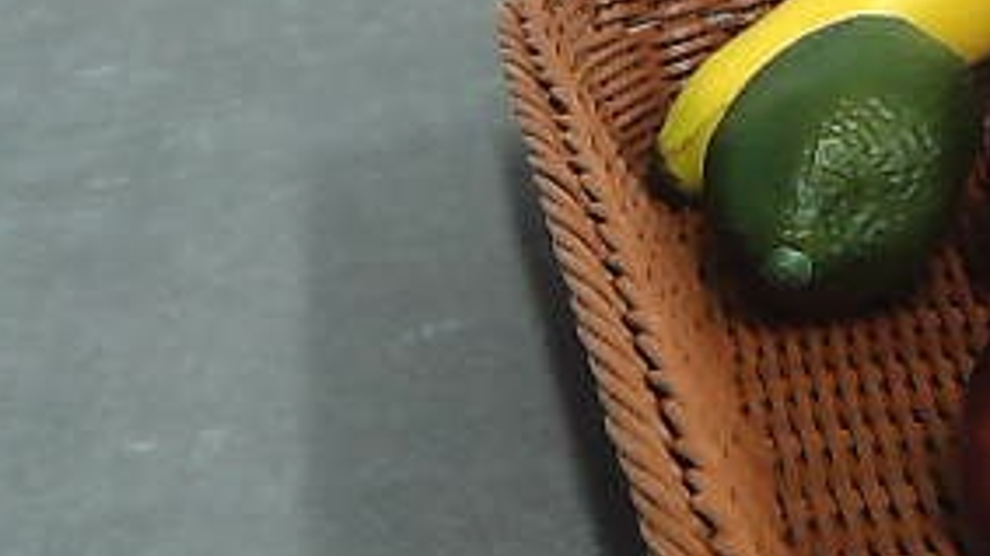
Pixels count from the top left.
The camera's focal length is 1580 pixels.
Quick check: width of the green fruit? around 2 in
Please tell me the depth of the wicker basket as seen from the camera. around 13 in
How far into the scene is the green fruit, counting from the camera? around 13 in
